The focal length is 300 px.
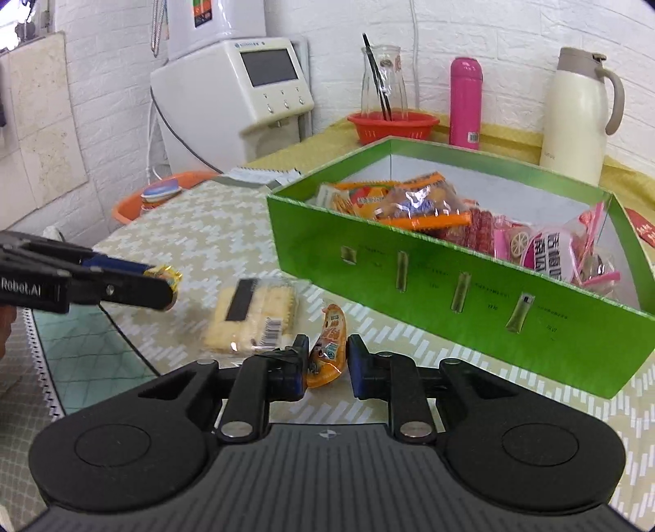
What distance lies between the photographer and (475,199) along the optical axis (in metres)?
0.32

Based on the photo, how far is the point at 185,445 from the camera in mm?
47

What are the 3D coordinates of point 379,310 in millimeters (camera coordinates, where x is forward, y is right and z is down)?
(208, 35, 31)

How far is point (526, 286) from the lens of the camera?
129 mm

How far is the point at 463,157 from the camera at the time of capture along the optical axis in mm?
305

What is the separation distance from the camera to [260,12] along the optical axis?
0.56m

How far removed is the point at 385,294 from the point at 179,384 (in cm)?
14.6

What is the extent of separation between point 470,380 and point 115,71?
112.1cm

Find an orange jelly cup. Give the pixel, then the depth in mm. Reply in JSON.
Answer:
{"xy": [330, 348], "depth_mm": 131}

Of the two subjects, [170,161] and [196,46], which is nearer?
[196,46]

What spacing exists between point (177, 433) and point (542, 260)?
0.17 metres

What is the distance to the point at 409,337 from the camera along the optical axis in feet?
0.62

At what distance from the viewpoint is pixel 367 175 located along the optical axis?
32.9 centimetres

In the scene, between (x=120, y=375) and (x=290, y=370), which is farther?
(x=120, y=375)

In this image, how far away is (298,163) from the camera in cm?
51.0

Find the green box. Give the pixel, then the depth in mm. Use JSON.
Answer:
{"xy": [471, 287], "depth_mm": 151}

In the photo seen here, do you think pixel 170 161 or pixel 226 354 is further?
pixel 170 161

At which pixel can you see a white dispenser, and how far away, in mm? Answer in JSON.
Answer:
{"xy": [246, 94], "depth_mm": 568}

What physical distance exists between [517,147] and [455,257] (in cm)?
55.7

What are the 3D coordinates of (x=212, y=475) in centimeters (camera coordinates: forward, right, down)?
(4.0, -2.0, 3.6)
